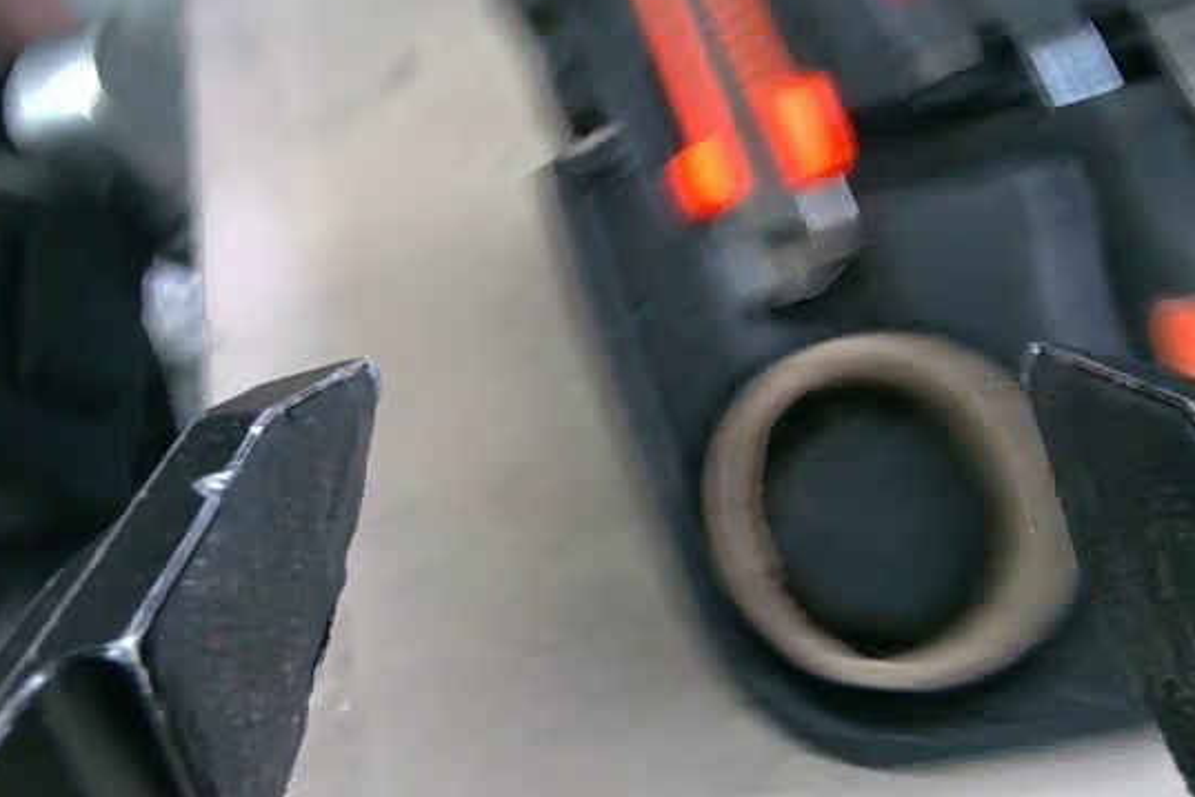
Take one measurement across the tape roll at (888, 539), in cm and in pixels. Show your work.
Physical size ≈ 5.3 cm
Opposite edges: (833, 340), (930, 691)
Size in the image = √((930 − 833)² + (691 − 340)²) = 364 px
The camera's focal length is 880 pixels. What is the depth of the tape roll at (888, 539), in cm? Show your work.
Distance = focal length × physical size / size in the image = 880 × 5.3 / 364 = 12.8 cm
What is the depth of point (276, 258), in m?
0.19
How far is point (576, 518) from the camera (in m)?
0.16
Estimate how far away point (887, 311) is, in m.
0.14
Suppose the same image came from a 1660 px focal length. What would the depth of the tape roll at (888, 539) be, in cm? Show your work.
Distance = focal length × physical size / size in the image = 1660 × 5.3 / 364 = 24.2 cm
